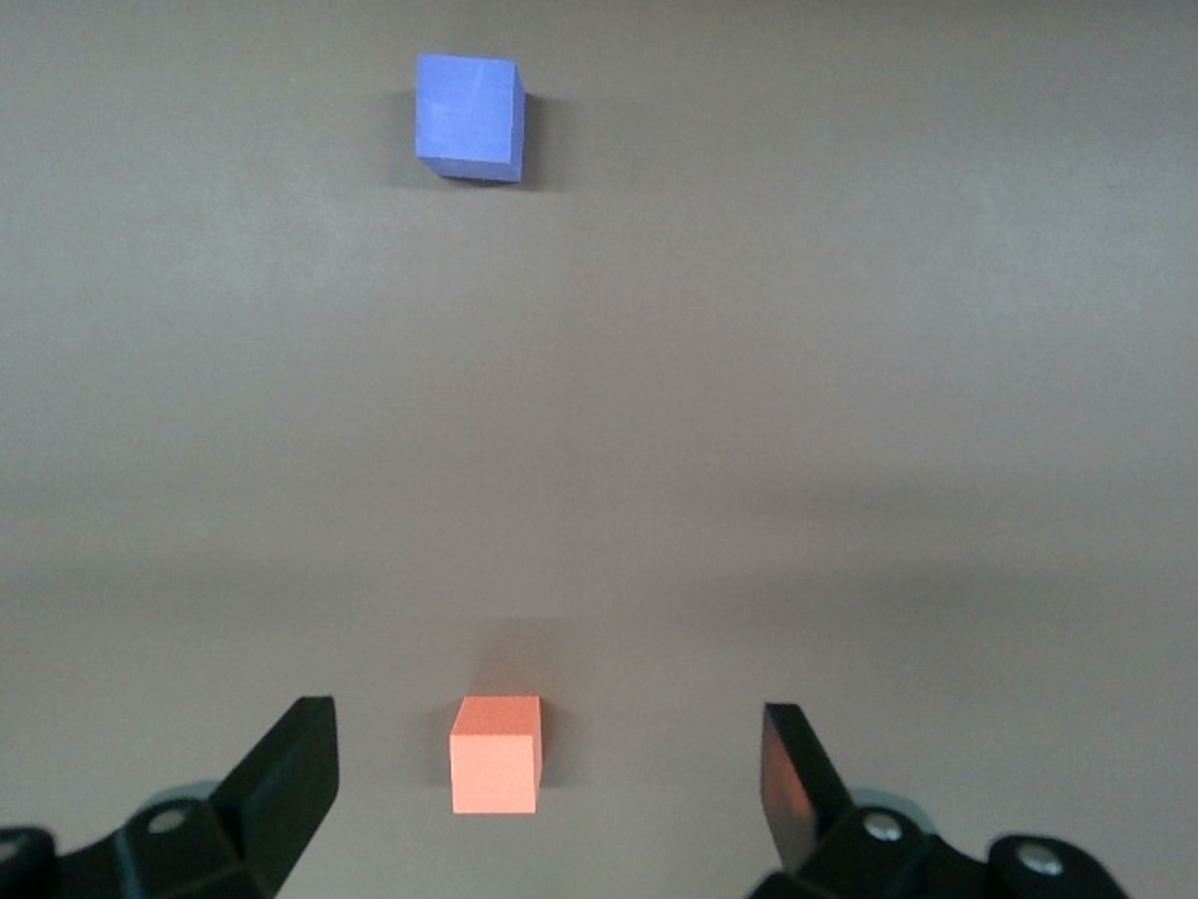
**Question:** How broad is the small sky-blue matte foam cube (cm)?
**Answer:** About 7 cm, judging by the image.

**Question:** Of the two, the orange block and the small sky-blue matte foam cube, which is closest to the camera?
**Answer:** It's the small sky-blue matte foam cube.

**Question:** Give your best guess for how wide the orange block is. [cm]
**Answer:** Around 6 cm, I'd say.

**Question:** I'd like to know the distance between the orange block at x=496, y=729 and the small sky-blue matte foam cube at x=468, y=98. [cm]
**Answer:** They're about 43 cm apart.

